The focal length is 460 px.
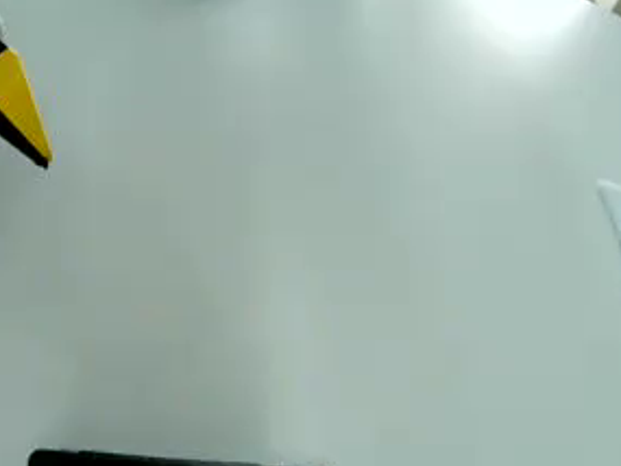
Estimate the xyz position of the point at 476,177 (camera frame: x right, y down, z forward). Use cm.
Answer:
(11.1, -4.1, 29.8)

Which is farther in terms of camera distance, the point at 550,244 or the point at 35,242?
the point at 550,244

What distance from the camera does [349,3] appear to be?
401 millimetres

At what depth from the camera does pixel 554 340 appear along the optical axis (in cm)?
24.1

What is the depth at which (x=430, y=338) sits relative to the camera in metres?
0.23

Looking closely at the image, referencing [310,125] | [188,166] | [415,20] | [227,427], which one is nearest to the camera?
[227,427]

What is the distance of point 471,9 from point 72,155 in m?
0.42

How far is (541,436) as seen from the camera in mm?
209

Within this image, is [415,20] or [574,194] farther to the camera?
[415,20]

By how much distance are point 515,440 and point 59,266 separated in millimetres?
254

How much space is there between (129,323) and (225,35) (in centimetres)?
24.4

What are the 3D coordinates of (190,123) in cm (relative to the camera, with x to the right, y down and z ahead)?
(-7.3, -7.2, 28.2)

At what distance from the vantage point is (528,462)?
0.656 feet

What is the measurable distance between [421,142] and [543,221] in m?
0.10

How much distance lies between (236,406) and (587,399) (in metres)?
0.20

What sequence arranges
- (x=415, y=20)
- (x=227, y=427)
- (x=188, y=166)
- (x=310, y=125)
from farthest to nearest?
(x=415, y=20) > (x=310, y=125) > (x=188, y=166) > (x=227, y=427)

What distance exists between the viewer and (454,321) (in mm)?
236

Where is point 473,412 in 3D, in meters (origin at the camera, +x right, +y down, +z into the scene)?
(0.084, 0.086, 0.210)

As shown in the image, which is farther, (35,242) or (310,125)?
(310,125)

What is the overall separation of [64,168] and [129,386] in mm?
143

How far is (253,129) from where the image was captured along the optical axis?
0.29m

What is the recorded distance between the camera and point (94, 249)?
0.737 feet

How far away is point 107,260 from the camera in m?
0.22
